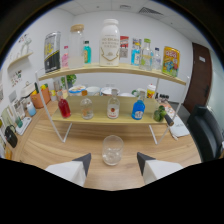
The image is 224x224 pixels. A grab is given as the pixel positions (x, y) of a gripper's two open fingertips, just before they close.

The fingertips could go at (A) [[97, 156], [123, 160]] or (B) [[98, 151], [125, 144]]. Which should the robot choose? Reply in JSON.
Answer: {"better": "B", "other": "slips"}

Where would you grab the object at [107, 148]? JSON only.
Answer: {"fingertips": [[99, 146], [125, 149]]}

